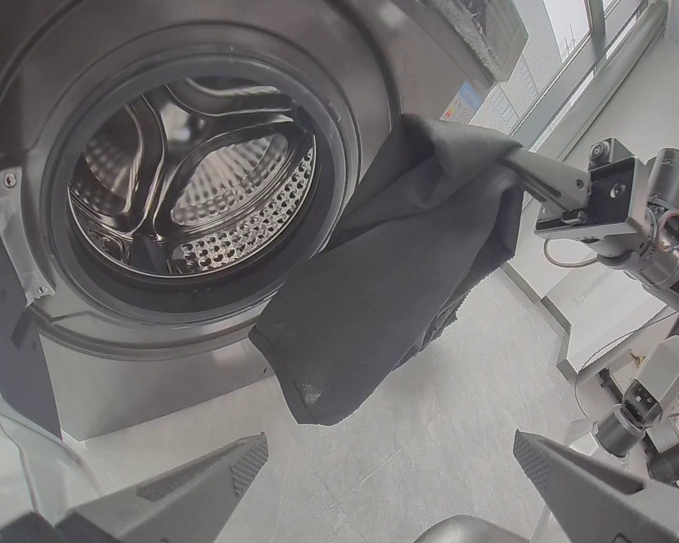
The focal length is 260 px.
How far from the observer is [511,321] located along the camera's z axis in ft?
4.97

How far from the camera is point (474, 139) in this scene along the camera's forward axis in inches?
5.51

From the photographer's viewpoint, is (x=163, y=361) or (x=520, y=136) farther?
(x=520, y=136)

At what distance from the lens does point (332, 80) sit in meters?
0.22

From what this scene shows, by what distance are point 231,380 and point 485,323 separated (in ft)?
4.38

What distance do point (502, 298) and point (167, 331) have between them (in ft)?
6.58

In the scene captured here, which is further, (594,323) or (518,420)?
(594,323)

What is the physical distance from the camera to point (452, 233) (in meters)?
0.16

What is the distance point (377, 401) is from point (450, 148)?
28.79 inches

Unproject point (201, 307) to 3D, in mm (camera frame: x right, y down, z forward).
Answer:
(-196, 46, 353)

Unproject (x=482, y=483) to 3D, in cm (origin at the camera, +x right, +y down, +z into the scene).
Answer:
(43.2, 67.0, 58.1)

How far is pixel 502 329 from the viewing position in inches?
53.73

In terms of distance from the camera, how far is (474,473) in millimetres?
606

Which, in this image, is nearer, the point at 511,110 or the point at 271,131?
the point at 271,131

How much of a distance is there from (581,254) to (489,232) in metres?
2.32

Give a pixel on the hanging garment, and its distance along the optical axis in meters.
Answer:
(395, 263), 0.173 meters

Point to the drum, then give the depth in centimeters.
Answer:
(194, 181), 50.5 centimeters

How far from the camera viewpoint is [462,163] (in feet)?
0.46

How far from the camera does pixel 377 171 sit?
0.17 meters
